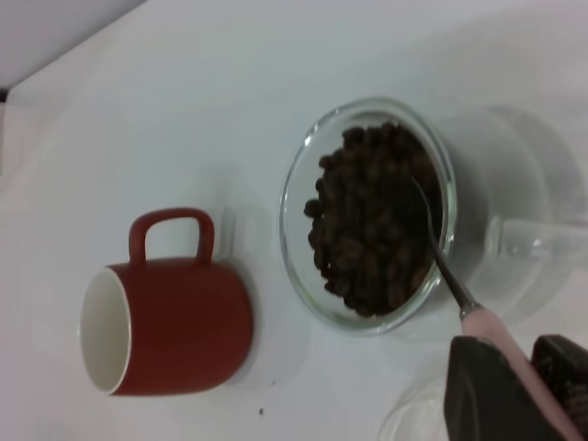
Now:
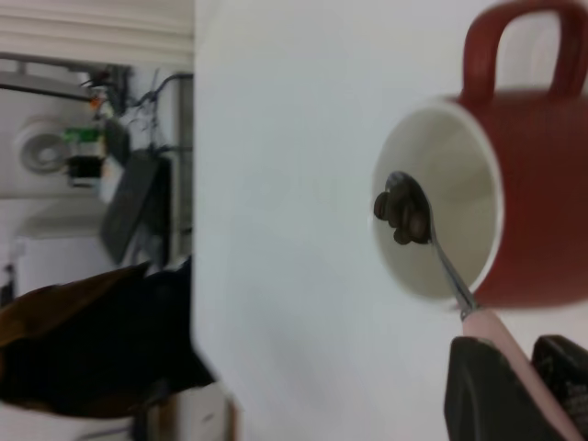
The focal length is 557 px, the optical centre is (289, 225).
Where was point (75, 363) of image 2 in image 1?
out of view
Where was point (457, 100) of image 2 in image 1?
[120, 267]
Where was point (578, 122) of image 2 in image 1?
[192, 281]
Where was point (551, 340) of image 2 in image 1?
on the gripper
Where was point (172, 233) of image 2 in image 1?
out of view
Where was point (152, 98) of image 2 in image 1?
out of view
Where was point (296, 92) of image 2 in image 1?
[76, 240]
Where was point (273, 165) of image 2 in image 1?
[57, 299]
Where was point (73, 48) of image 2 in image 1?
out of view
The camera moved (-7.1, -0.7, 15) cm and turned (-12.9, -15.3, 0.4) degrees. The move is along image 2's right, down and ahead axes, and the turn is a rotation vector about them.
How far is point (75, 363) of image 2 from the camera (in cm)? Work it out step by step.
In image 1: out of view, so can't triangulate
Estimated depth ≈ 213.3 cm
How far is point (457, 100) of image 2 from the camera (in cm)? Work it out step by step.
In image 1: (120, 267)
Lens distortion: small
With the camera's turn undone = (120, 267) rotated by (12.9, 15.3, -0.4) degrees = (273, 142)
Disparity in x = 273 - 457 = -184 px
Pixels from centre = 273 - 289 = -16 px
Depth = (focal length * move right - pixels from centre * move ahead) / disparity = (557 * (-7.1) - (-16) * 15) / (-184) = (-3954.7 - (-240)) / (-184) = -3714.7 / (-184) = 20.2 cm
